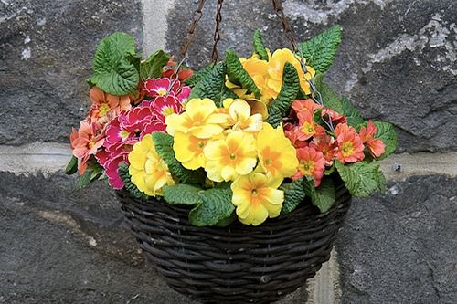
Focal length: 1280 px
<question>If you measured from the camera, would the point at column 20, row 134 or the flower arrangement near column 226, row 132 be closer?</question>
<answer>The flower arrangement near column 226, row 132, by the look of it.</answer>
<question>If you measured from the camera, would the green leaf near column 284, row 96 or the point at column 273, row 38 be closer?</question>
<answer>The green leaf near column 284, row 96, by the look of it.</answer>
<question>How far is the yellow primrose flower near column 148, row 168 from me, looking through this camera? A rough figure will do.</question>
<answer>Close to 161 centimeters.</answer>
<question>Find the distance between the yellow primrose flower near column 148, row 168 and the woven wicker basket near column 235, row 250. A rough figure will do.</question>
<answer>About 15 centimeters apart.</answer>
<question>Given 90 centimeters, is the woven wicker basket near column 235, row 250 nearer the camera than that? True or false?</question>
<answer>false</answer>
